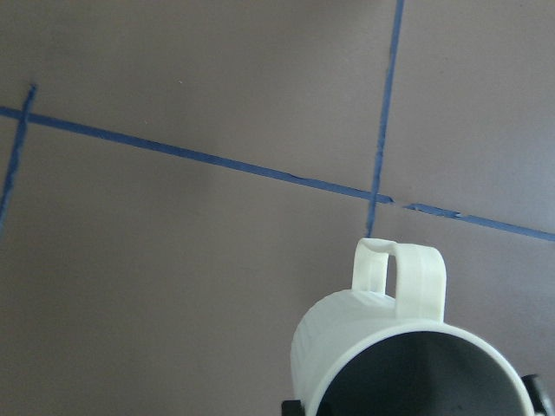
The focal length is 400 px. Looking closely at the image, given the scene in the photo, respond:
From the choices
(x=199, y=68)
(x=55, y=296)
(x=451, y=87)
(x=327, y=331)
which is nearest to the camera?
(x=327, y=331)

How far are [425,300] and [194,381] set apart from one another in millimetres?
326

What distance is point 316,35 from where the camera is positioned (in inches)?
19.61

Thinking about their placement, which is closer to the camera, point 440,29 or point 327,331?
point 327,331

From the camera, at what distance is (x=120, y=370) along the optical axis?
0.42 m

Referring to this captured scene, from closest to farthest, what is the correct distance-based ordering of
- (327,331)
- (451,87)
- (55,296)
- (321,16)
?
(327,331), (55,296), (321,16), (451,87)

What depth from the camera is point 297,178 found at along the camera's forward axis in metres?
0.48

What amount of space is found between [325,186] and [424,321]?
12.24 inches

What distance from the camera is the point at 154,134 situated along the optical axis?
0.45 m

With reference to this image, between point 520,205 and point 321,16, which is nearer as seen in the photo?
point 321,16

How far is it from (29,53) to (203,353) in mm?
370

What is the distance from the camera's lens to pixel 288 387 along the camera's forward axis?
0.46 m

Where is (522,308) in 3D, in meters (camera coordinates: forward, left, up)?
(0.541, -0.329, -0.133)

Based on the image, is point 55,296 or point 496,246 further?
point 496,246

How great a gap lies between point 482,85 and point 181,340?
507mm

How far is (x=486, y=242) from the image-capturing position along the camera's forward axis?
0.54 m

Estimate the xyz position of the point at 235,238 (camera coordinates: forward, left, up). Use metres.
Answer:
(0.459, 0.048, -0.032)

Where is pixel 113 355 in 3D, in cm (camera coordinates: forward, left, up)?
(42.2, 17.2, -15.2)

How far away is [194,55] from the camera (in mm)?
463

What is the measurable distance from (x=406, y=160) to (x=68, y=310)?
0.43m

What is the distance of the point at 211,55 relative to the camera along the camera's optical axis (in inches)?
18.37

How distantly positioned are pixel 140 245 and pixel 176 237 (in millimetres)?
38

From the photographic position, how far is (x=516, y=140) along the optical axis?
21.93 inches
